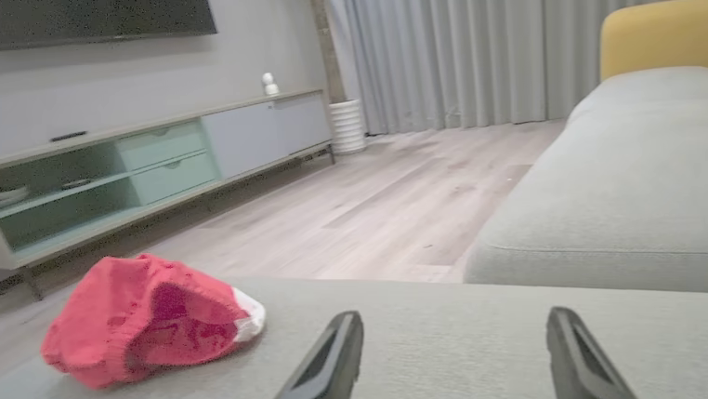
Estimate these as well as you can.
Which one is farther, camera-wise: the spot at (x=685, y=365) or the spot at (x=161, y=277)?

spot at (x=161, y=277)

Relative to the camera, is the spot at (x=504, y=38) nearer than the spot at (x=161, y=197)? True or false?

False

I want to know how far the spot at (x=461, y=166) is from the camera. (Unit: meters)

2.58

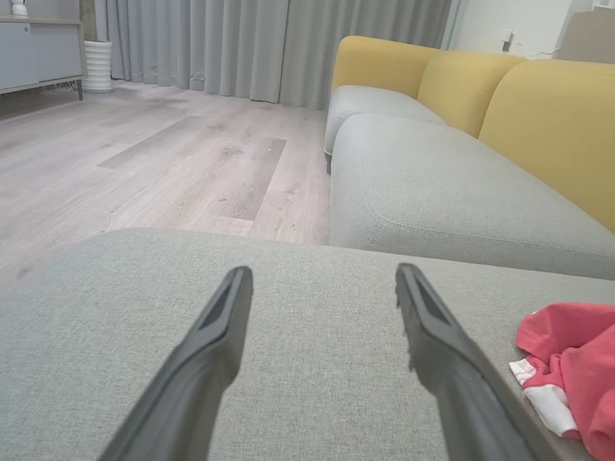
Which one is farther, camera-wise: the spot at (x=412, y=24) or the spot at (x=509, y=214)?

spot at (x=412, y=24)

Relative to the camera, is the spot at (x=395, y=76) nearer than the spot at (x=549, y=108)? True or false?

False

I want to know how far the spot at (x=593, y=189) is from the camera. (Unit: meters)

0.88

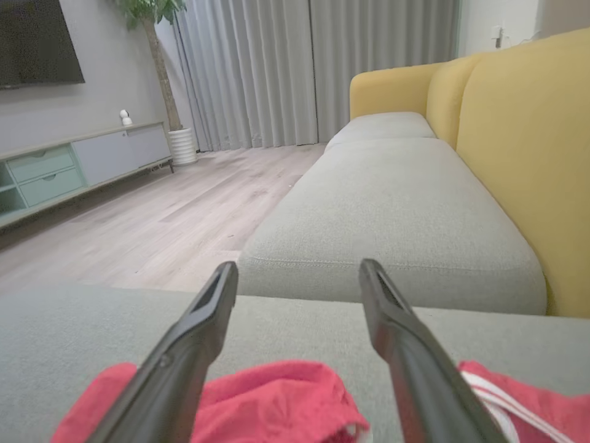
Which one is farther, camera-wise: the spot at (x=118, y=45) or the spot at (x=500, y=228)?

spot at (x=118, y=45)

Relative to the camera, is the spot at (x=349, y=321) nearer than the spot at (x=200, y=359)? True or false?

False

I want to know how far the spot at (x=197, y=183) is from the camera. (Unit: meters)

2.57

